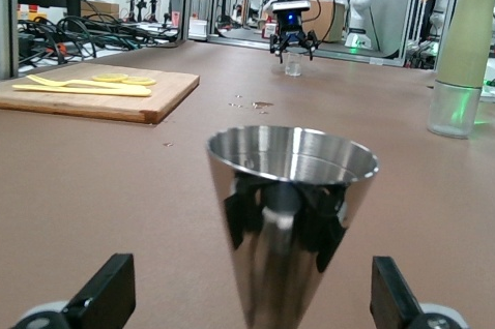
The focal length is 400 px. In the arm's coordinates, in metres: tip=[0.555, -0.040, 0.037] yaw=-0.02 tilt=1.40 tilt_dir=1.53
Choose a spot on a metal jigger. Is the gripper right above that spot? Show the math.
Metal jigger: at (291, 184)
Going straight down, the gripper lands at: (251, 300)
Error right in the picture ≈ 0.009 m
Error up in the picture ≈ -0.022 m, ignoring height (the point only appears above the landing spot because of the viewpoint)
Picture right, in the arm's axes = (cos(yaw), sin(yaw)) = (cos(-0.02), sin(-0.02)) = (1.000, -0.020)
Picture up, in the arm's axes = (-sin(yaw), cos(yaw)) = (0.020, 1.000)
Move = error right × picture right + error up × picture up = 0.009 × (1.000, -0.020) + (-0.022) × (0.020, 1.000) = (0.009, -0.022) m
Target = tip + move = (0.555, -0.040) + (0.009, -0.022) = (0.564, -0.062) m
Distance to move = √(0.009² + (-0.022)²) = 0.024 m
Lined up (within 0.02 m)? 0.024 ≥ 0.02, so no
